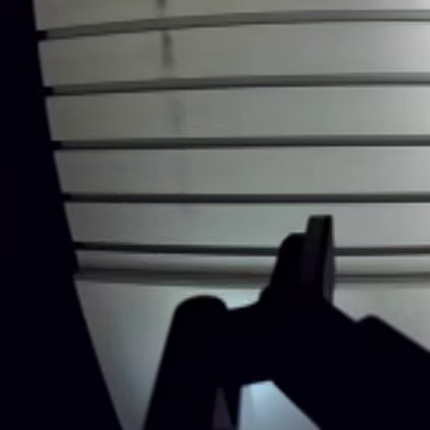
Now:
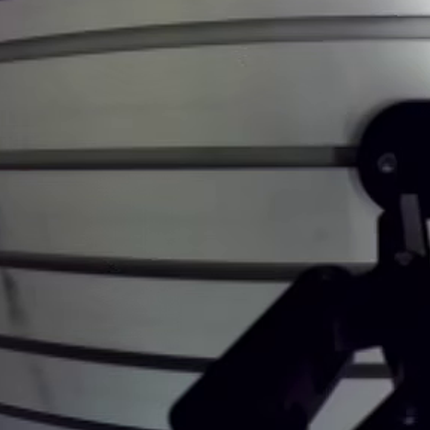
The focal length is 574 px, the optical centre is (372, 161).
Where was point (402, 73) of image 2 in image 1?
out of view
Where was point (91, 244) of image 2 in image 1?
[231, 5]
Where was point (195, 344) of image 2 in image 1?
[290, 65]
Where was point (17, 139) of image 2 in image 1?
out of view
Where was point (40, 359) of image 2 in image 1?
[179, 92]
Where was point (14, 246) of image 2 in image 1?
[175, 13]
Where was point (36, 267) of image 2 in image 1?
[189, 26]
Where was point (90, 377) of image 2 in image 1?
[214, 99]
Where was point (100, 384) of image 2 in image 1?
[220, 104]
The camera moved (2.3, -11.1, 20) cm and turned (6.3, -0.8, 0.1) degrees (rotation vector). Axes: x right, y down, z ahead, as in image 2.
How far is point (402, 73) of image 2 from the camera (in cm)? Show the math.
Same point in image 1: out of view, so can't triangulate
Estimated depth: about 21.7 cm
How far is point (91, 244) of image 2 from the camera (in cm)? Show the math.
Same point in image 1: (231, 5)
Lens distortion: too large to triangulate
Estimated depth: about 23.4 cm
